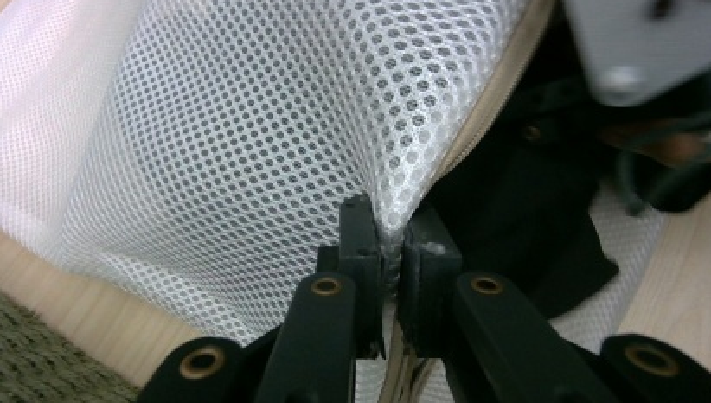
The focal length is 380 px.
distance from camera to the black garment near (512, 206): 7.1 in
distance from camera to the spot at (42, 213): 9.5 in
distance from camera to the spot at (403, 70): 3.7 in
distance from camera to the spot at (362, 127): 4.2 in
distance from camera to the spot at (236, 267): 6.8 in
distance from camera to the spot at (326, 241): 5.4 in
